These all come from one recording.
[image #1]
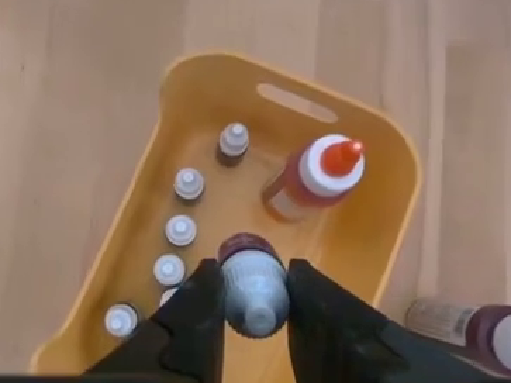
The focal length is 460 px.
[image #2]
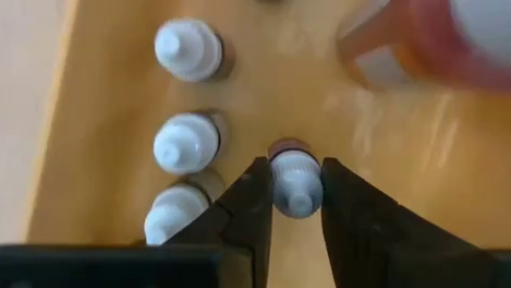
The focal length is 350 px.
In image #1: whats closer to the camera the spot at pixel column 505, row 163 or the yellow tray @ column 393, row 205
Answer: The yellow tray @ column 393, row 205.
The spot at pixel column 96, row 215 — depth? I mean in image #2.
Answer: 5.1in.
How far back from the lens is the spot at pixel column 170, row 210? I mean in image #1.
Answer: 11.7in.
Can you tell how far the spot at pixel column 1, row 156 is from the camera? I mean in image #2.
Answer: 5.9in.
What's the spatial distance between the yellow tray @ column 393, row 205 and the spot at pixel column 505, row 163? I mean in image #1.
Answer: 5.4in.
